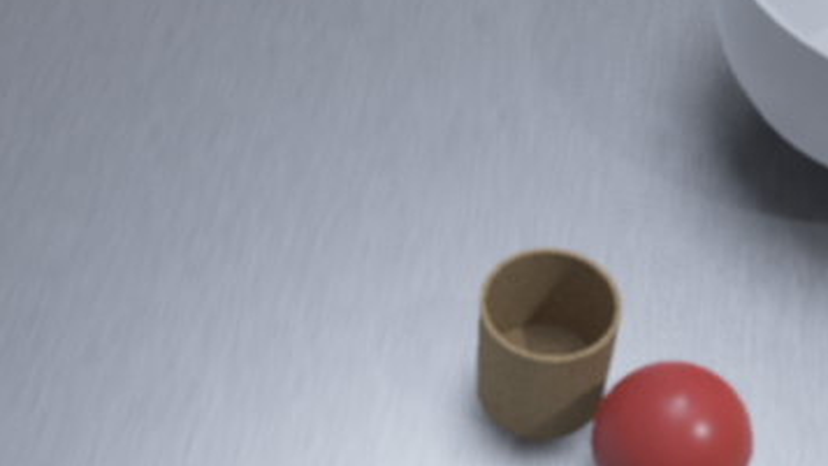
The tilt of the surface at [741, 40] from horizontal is 81°.
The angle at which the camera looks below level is 50°.
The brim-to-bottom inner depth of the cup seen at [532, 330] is 43 millimetres.
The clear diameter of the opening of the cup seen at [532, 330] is 47 millimetres.
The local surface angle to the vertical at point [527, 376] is 1°.
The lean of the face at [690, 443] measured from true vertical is 55°.
